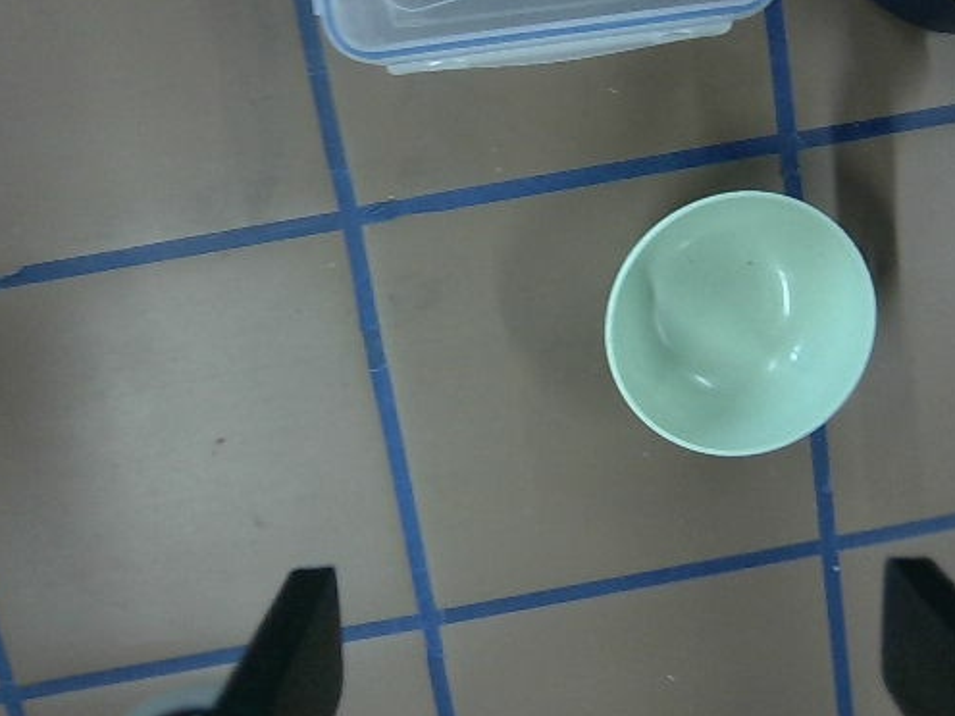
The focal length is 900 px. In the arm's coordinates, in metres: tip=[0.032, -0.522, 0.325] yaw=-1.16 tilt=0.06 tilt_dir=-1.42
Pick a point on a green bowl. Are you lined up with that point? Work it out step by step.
Green bowl: at (742, 306)
Spot straight below the gripper: (530, 291)
Offset right in the image ≈ 0.114 m
Offset up in the image ≈ -0.011 m
Image right, in the arm's axes = (cos(yaw), sin(yaw)) = (cos(-1.16), sin(-1.16)) = (0.399, -0.917)
Image up, in the arm's axes = (-sin(yaw), cos(yaw)) = (0.917, 0.399)
Move = offset right × image right + offset up × image up = 0.114 × (0.399, -0.917) + (-0.011) × (0.917, 0.399) = (0.035, -0.109) m
Goal = tip + move = (0.032, -0.522) + (0.035, -0.109) = (0.067, -0.631) m
Distance to move = √(0.035² + (-0.109)²) = 0.114 m
Lined up (within 0.02 m)? 0.114 ≥ 0.02, so no
